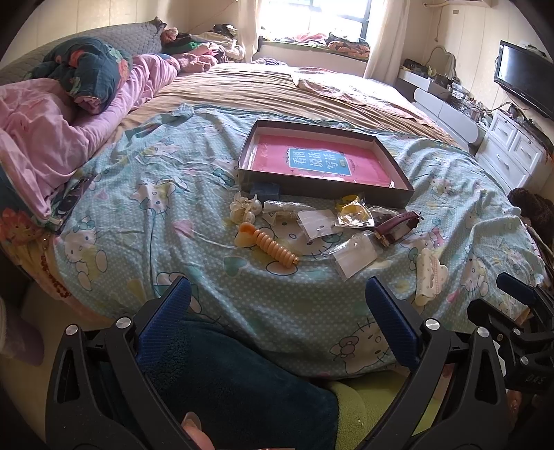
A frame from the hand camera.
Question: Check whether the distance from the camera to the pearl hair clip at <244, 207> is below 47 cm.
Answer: Yes

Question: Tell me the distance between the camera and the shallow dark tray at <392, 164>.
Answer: 39.6 cm

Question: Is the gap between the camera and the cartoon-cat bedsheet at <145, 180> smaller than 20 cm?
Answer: No

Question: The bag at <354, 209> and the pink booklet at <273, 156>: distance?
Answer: 20.7 cm

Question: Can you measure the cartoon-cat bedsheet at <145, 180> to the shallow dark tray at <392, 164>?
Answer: 48.9 cm

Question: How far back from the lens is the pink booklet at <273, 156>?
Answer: 41.0 cm

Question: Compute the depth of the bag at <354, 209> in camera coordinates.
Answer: 27.7 cm

